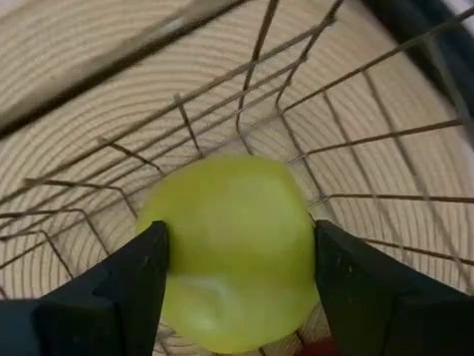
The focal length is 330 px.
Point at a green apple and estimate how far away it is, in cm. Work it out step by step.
Position in the image: (241, 292)
Edges: (168, 271), (312, 230)
Apparent span = √((312 - 168)² + (271 - 230)²) = 150 px
Actual span ≈ 4.7 cm
Distance = focal length · actual span / apparent span = 330 · 4.7 / 150 = 10.3 cm
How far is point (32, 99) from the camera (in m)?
0.187
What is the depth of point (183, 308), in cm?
10.2
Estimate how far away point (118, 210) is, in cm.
19.4
